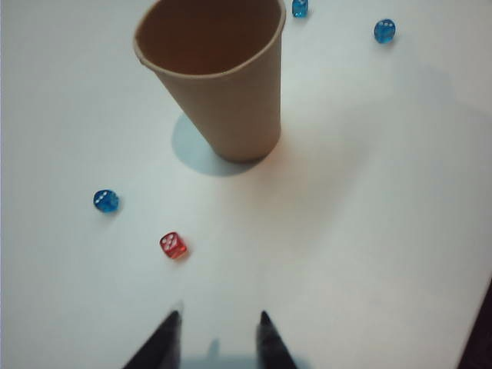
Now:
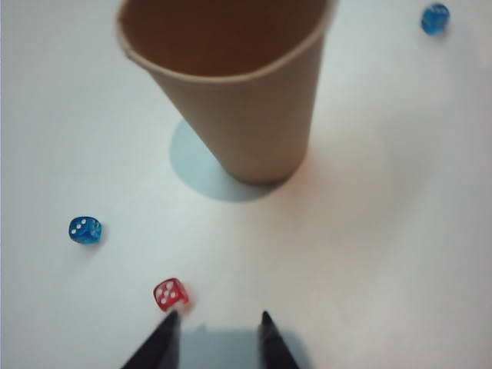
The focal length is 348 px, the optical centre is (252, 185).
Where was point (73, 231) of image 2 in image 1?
[97, 201]
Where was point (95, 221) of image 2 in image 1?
[114, 193]
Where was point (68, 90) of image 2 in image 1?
[88, 92]
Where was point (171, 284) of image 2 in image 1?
[173, 236]
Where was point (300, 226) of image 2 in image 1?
[274, 193]
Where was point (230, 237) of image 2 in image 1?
[219, 203]
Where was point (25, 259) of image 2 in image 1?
[58, 224]
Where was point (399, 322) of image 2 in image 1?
[345, 260]
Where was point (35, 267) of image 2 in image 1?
[66, 229]
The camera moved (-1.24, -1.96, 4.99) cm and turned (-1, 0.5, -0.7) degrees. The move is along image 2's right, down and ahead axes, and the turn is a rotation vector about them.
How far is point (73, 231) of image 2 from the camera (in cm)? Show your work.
Match in image 1: (97, 201)
Lens distortion: small
Corrected for the turn = (97, 201) rotated by (1, -0.5, 0.7) degrees = (93, 193)
Disparity in y = 193 − 231 = -38 px
Pixels from centre = 193 − 185 = 8 px
Depth = (focal length × move down − pixels from centre × move ahead) / disparity = (348 × (-1.96) − 8 × 4.99) / (-38) = (-682.08 − 39.92) / (-38) = -722 / (-38) = 19.0 cm
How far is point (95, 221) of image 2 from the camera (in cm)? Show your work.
Match in image 1: (114, 193)
Lens distortion: small
Corrected for the turn = (114, 193) rotated by (1, -0.5, 0.7) degrees = (110, 185)
Disparity in y = 185 − 221 = -36 px
Pixels from centre = 185 − 185 = 0 px
Depth = (focal length × move down − pixels from centre × move ahead) / disparity = (348 × (-1.96) − 0 × 4.99) / (-36) = (-682.08 − 0) / (-36) = -682.08 / (-36) = 18.9 cm
